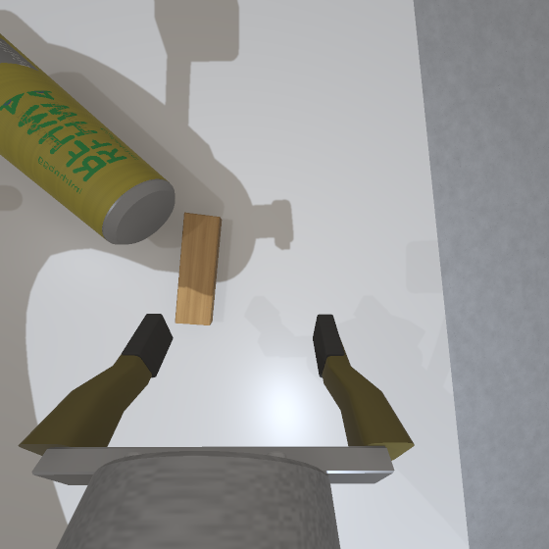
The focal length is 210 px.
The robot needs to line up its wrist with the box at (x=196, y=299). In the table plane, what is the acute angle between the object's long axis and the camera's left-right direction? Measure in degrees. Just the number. 84
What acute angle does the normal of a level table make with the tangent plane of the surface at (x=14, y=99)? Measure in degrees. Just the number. 76
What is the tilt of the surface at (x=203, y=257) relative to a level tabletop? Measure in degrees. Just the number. 0
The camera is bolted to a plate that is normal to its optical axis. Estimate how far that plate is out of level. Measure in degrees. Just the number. 7
